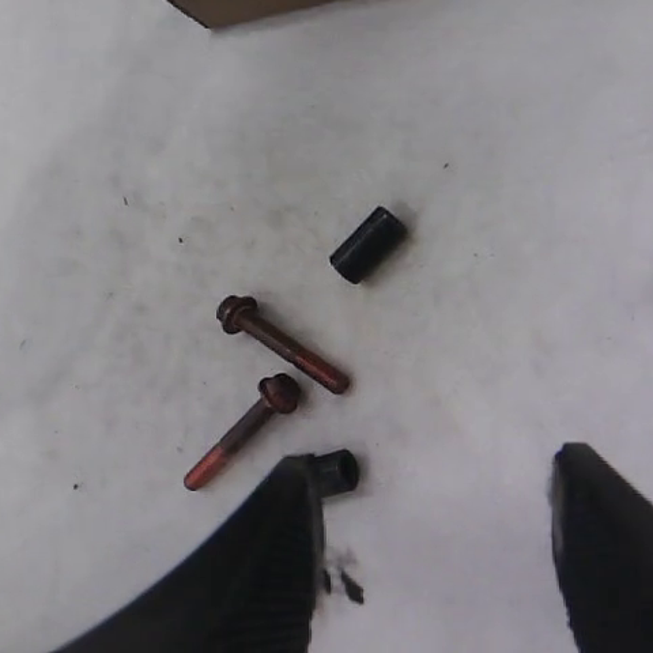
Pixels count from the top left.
(1) need width of the loose black sleeve
Answer in mm.
Solution: 18 millimetres
(2) What's the span of the loose black sleeve along its longest direction?
a) 53 millimetres
b) 35 millimetres
c) 79 millimetres
d) 23 millimetres
Solution: b
(3) How far off is the loose black sleeve from whoever took this picture?
a) 286 millimetres
b) 614 millimetres
Solution: a
